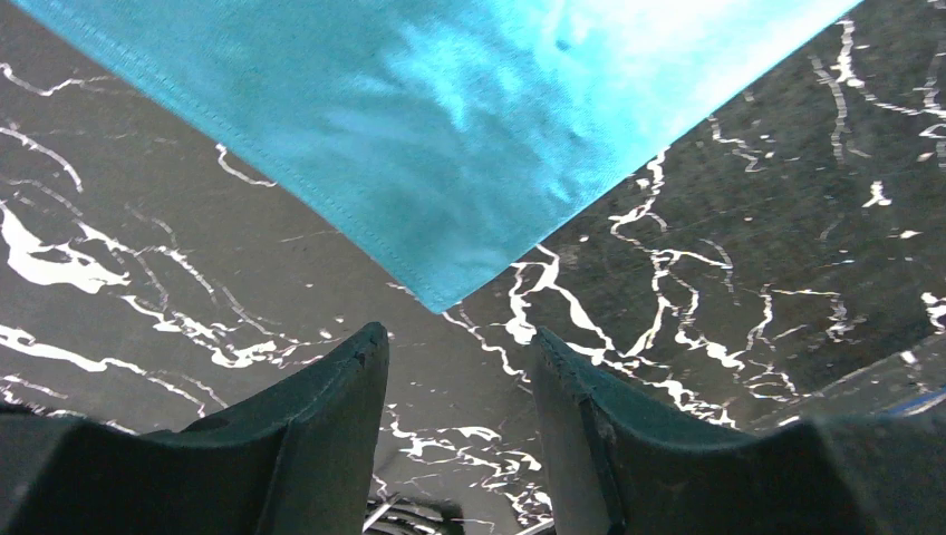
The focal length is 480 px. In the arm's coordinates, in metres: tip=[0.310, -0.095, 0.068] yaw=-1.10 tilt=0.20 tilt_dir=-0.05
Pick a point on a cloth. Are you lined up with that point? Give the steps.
Cloth: pixel (447, 117)
Where the gripper would land: (445, 237)
Gap right in the image ≈ 0.002 m
Gap up in the image ≈ 0.046 m
Image right, in the arm's axes = (cos(yaw), sin(yaw)) = (cos(-1.10), sin(-1.10)) = (0.454, -0.891)
Image up, in the arm's axes = (-sin(yaw), cos(yaw)) = (0.891, 0.454)
Move = gap right * image right + gap up * image up = 0.002 * (0.454, -0.891) + 0.046 * (0.891, 0.454) = (0.042, 0.019) m
New position = tip + move = (0.310, -0.095) + (0.042, 0.019) = (0.352, -0.076) m
Distance to move = sqrt(0.042^2 + 0.019^2) = 0.046 m
Lined up (within 0.02 m)? 0.046 >= 0.02, so no
